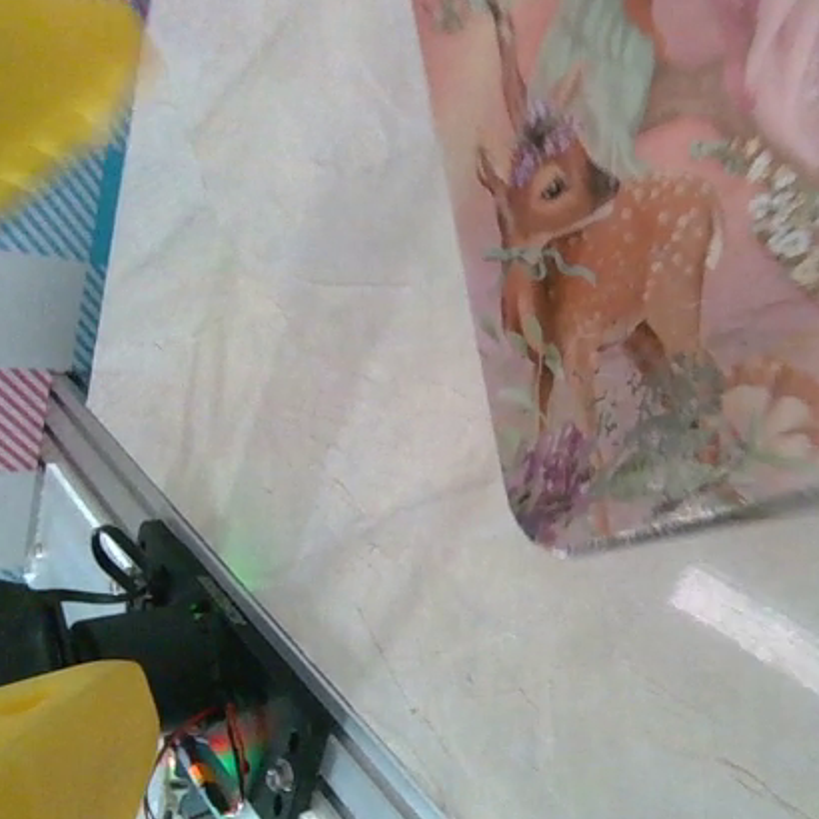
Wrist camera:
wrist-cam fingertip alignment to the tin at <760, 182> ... Right: 0.034 metres, up: 0.049 metres.
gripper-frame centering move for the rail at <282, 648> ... Left: 0.121 metres, down: 0.198 metres.
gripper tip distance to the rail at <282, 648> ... 0.316 metres.
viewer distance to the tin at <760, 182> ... 0.122 metres.
